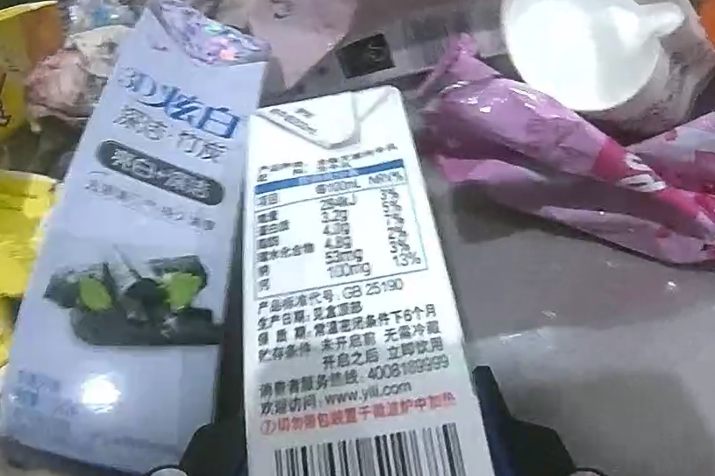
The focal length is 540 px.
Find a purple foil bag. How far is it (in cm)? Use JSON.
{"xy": [682, 192], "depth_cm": 13.0}
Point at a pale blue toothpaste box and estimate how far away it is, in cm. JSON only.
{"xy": [139, 253], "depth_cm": 11.7}
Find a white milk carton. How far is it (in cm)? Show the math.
Location: (357, 323)
Edges: (242, 373), (464, 339)
Apparent span = √((464 - 242)² + (373 - 339)²) = 225 px
Real span ≈ 3.9 cm
Depth = focal length · real span / apparent span = 540 · 3.9 / 225 = 9.4 cm
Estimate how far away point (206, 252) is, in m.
0.128
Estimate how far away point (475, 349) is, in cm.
14.3
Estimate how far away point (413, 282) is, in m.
0.096
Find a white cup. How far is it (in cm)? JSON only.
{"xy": [591, 36], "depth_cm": 12.2}
